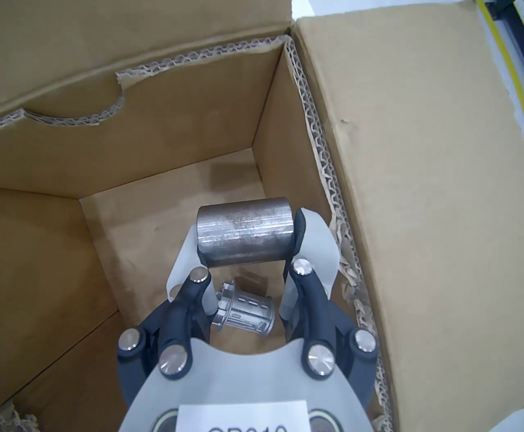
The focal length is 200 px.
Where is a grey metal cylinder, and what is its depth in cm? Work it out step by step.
Pixel: (244, 231)
Edge pixels: (198, 237), (293, 227)
Apparent size = √((293 - 198)² + (237 - 227)²) = 96 px
Physical size ≈ 5.0 cm
Distance = focal length × physical size / apparent size = 200 × 5.0 / 96 = 10.4 cm
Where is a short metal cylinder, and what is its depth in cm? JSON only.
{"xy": [246, 311], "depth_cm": 22.0}
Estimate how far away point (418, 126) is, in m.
0.101
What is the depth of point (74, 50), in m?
0.075
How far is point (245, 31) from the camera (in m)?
0.092
